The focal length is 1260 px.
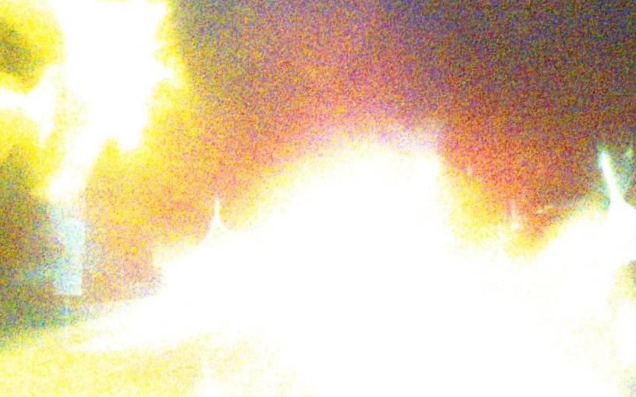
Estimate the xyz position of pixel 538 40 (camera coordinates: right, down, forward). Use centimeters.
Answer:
(867, -592, 4970)

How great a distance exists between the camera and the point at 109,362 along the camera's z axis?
25056 millimetres

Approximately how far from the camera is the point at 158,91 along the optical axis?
29.5 metres

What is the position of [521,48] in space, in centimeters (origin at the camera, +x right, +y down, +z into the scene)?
(805, -561, 4989)

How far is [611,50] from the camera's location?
49.0m

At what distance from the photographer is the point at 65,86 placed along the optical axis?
1099 inches

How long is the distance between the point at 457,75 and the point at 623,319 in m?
27.5

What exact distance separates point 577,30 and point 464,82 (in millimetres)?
4953

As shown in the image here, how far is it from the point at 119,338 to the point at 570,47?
23.9 m

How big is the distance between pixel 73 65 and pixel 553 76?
24785 mm

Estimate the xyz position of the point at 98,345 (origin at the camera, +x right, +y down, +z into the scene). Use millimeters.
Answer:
(-5382, 3465, 31108)

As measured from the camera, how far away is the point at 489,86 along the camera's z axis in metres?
50.5

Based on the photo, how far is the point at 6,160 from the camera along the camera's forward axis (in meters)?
29.6

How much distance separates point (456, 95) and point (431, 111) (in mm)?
1175

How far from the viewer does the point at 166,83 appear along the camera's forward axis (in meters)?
29.5

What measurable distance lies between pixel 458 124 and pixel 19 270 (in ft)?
61.7

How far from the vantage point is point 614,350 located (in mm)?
25608

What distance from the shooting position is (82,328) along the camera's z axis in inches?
1234
